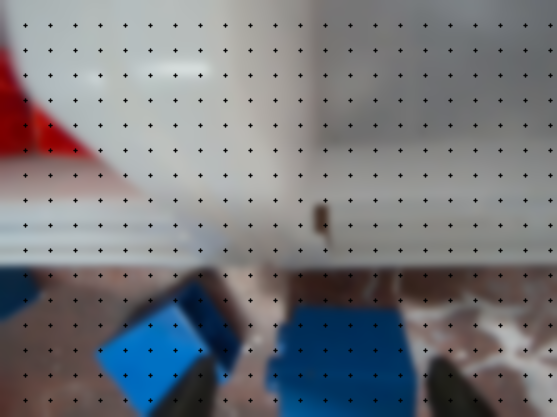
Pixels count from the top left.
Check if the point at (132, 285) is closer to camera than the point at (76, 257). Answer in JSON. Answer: {"estimate": false}
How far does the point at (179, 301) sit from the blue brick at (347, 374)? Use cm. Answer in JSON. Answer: {"estimate_cm": 6.1}
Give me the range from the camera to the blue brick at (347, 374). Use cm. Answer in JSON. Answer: {"estimate_cm": 9.2}
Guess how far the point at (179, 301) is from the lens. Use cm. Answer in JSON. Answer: {"estimate_cm": 11.9}
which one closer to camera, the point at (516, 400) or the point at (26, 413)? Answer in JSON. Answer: {"estimate": "point at (516, 400)"}
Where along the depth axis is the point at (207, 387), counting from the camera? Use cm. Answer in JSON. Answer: {"estimate_cm": 9.5}
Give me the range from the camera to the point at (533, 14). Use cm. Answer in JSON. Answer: {"estimate_cm": 8.1}
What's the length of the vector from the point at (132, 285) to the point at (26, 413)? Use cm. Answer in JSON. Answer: {"estimate_cm": 8.5}
